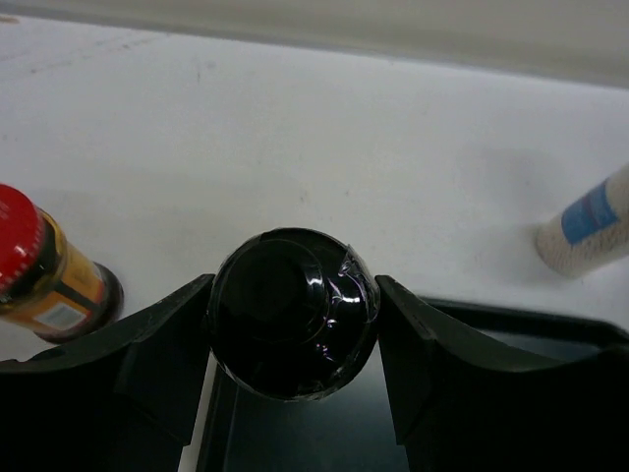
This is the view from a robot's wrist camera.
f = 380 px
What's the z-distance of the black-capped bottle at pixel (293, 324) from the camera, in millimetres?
111 millimetres
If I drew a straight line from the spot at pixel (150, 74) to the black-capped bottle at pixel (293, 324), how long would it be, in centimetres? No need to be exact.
41 centimetres
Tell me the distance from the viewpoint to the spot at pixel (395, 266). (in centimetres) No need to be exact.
35 centimetres
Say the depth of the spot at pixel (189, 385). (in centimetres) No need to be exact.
11 centimetres
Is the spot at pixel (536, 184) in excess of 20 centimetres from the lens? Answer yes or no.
Yes
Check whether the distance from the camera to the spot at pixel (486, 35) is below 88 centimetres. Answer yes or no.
Yes
